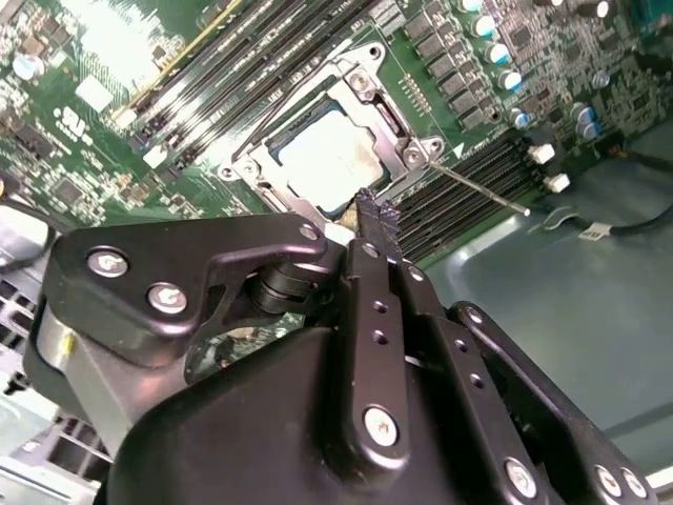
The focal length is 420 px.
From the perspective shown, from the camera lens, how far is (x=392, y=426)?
0.208ft

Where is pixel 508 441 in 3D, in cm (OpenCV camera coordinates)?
(3.0, 3.3, 7.0)

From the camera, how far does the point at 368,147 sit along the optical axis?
208 millimetres

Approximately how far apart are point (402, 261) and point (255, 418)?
0.248ft

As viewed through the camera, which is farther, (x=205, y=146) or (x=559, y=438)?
(x=205, y=146)

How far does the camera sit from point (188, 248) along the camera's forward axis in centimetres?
8.4

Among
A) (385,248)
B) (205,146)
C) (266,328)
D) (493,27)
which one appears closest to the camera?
(385,248)

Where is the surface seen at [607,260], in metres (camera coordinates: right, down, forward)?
(0.122, 0.004, 0.185)

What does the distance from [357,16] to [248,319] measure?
0.473ft

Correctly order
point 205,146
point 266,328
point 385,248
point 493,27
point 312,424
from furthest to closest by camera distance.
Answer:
1. point 266,328
2. point 205,146
3. point 493,27
4. point 385,248
5. point 312,424

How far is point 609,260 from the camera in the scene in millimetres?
185

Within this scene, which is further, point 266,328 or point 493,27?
point 266,328

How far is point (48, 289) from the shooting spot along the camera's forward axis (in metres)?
0.069

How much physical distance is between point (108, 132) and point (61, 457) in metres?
0.178

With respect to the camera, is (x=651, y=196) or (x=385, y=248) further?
(x=651, y=196)

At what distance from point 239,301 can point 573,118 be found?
7.68 inches

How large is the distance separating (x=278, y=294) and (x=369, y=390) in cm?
4.7

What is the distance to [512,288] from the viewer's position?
209 mm

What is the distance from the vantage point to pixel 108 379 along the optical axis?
0.065 metres

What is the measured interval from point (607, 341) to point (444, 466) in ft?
0.415

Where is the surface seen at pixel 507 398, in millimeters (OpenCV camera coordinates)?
(42, 36, 100)

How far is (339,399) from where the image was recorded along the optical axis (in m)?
0.066

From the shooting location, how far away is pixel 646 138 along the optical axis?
214 millimetres
